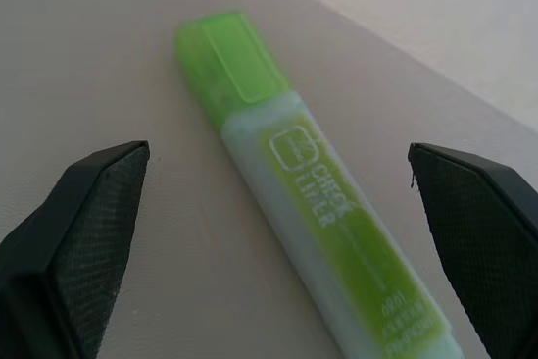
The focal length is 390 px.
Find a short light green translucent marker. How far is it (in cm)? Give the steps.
Location: (311, 187)
Endpoints: (271, 226), (349, 175)
Apparent span = √((349 - 271)² + (226 - 175)²) = 93 px
Physical span ≈ 2.4 cm
Distance = focal length · physical span / apparent span = 390 · 2.4 / 93 = 10.1 cm
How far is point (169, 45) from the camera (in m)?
0.128
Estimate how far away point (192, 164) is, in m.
0.113
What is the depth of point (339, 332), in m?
0.089
